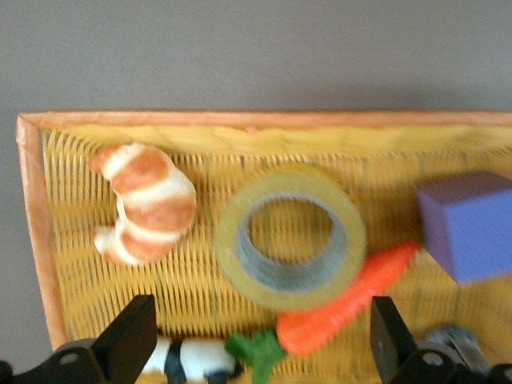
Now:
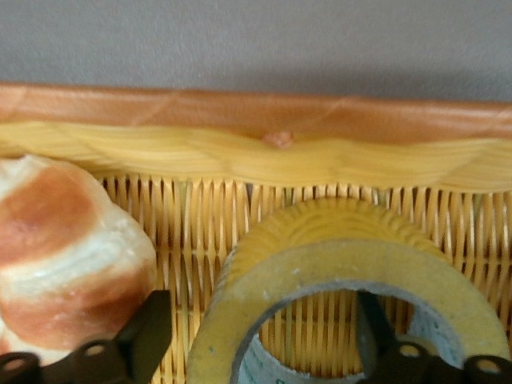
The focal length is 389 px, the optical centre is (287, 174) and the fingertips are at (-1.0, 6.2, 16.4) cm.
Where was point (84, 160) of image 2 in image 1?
[160, 144]
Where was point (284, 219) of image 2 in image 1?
[260, 173]
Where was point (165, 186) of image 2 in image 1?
[198, 159]
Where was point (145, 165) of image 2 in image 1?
[189, 147]
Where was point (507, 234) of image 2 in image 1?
[381, 178]
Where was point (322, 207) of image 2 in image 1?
[281, 167]
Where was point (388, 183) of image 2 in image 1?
[313, 152]
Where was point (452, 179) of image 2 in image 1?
[344, 148]
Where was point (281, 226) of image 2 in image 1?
[257, 174]
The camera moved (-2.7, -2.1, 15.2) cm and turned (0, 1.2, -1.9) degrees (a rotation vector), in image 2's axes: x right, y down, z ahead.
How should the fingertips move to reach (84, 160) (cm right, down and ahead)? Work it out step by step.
In image 1: (160, 144)
Lens distortion: small
Corrected for the turn = (160, 144) rotated by (0, -1.2, 1.9) degrees = (152, 139)
Shift in x = 152 − 84 = 68 px
Pixels from centre = 152 − 287 = -135 px
Depth = (focal length × move right − pixels from centre × move ahead) ÷ shift = (389 × (-2.7) − (-135) × 15.2) ÷ 68 = (-1050.3 − (-2052)) ÷ 68 = 1001.7 ÷ 68 = 14.7 cm
Right of the camera = (x − centre x) × depth ÷ focal length = (84 − 287) × 14.7 ÷ 389 = -7.7 cm
Down from the camera = (y − centre y) × depth ÷ focal length = (160 − 174) × 14.7 ÷ 389 = -0.5 cm
From the fingertips = (right, down, depth) − fingertips = (-7.7, -0.5, 14.7) − (-1.0, 6.2, 16.4) = (-6.7, -6.7, -1.7) cm
If I closed now, would that point be between the fingertips? no
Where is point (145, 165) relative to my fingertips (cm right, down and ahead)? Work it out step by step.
In image 1: (189, 147)
Lens distortion: small
Corrected for the turn = (189, 147) rotated by (0, -1.2, 1.9) degrees = (181, 143)
Shift in x = 181 − 145 = 36 px
Pixels from centre = 181 − 287 = -106 px
Depth = (focal length × move right − pixels from centre × move ahead) ÷ shift = (389 × (-2.7) − (-106) × 15.2) ÷ 36 = (-1050.3 − (-1611.2)) ÷ 36 = 560.9 ÷ 36 = 15.6 cm
Right of the camera = (x − centre x) × depth ÷ focal length = (145 − 287) × 15.6 ÷ 389 = -5.7 cm
Down from the camera = (y − centre y) × depth ÷ focal length = (165 − 174) × 15.6 ÷ 389 = -0.4 cm
From the fingertips = (right, down, depth) − fingertips = (-5.7, -0.4, 15.6) − (-1.0, 6.2, 16.4) = (-4.7, -6.6, -0.8) cm
If I closed now, would that point be between the fingertips? no
